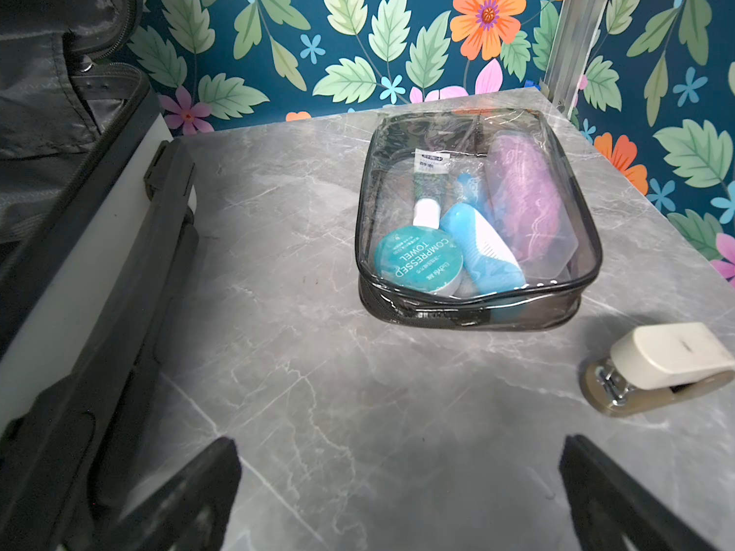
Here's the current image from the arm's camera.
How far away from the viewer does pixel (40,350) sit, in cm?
about 13.3 centimetres

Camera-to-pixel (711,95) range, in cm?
about 23.9 centimetres

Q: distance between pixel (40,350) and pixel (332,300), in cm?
about 13.6 centimetres

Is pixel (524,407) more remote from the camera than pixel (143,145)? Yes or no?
no

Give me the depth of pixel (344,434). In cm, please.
about 17.5 centimetres

